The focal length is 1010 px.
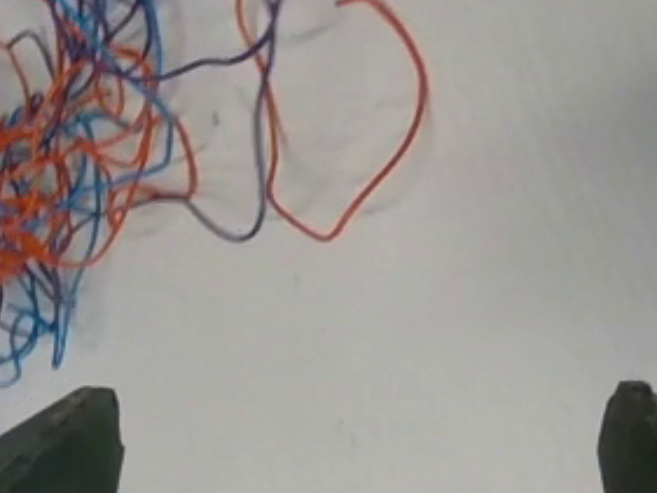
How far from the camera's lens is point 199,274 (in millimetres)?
376

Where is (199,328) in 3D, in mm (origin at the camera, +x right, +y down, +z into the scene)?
(-50, 31, 386)

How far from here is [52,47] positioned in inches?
15.36

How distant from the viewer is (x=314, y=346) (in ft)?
1.15

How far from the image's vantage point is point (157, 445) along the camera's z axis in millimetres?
428

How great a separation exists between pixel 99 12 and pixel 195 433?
16.8cm

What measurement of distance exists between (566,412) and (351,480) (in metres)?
0.10

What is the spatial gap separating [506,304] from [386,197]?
5.0 cm

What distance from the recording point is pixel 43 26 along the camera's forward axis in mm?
390

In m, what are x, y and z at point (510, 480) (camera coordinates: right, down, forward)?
(0.056, 0.073, 0.311)

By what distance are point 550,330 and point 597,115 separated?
64 mm

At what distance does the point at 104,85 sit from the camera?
0.38m

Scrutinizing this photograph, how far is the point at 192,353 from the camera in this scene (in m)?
0.39

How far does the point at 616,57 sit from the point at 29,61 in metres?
0.25

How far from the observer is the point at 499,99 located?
274mm

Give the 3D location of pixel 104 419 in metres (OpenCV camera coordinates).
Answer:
(-0.031, 0.023, 0.136)

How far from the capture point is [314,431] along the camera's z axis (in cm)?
36.3
